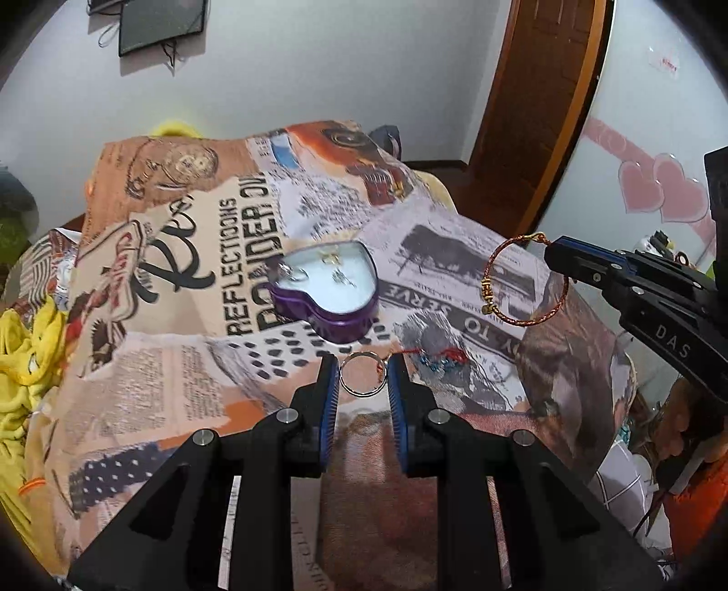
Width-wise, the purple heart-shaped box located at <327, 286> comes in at 9.1 centimeters.
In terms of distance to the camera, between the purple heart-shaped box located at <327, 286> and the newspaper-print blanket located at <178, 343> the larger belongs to the purple heart-shaped box.
